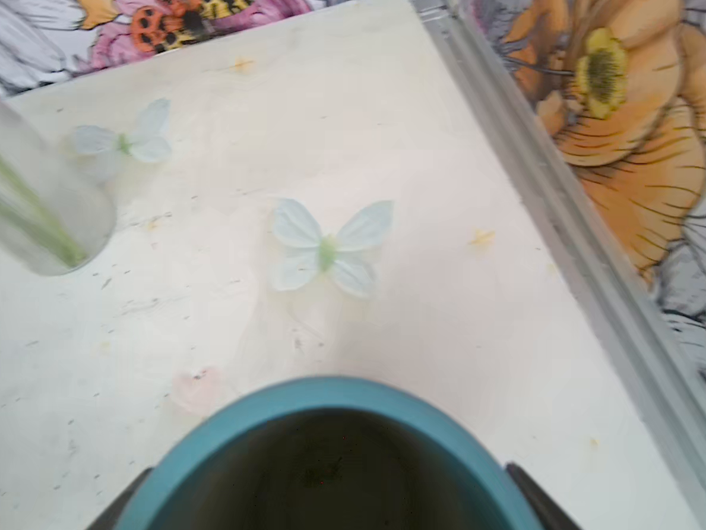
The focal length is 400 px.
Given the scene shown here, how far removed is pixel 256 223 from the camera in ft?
1.125

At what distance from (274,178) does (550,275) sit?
0.242m

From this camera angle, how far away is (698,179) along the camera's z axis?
0.933 ft

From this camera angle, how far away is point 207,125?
0.393 metres

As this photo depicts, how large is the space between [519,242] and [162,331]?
289mm

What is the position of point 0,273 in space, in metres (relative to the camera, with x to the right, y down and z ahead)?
(-0.313, 0.007, 0.336)

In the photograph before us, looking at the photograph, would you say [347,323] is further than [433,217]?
No

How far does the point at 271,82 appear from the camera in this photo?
414 mm

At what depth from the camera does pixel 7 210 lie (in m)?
0.269

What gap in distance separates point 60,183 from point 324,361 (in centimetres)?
23.9

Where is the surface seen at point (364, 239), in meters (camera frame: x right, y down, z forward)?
(0.008, -0.019, 0.331)

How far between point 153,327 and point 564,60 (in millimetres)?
421

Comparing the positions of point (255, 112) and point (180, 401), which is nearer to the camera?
point (180, 401)

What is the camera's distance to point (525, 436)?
26.6 cm

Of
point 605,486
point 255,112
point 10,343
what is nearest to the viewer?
point 605,486

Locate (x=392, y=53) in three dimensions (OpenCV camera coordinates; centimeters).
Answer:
(4.0, -20.8, 42.1)

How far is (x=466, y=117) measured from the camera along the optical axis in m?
0.379

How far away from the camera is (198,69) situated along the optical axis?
0.428 metres

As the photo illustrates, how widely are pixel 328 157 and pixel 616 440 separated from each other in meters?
0.293

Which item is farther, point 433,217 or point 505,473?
point 433,217

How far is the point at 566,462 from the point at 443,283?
0.432 ft

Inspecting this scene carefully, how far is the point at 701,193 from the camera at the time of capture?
0.285 meters

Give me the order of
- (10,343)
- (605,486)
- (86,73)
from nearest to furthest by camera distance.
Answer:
(605,486) < (10,343) < (86,73)
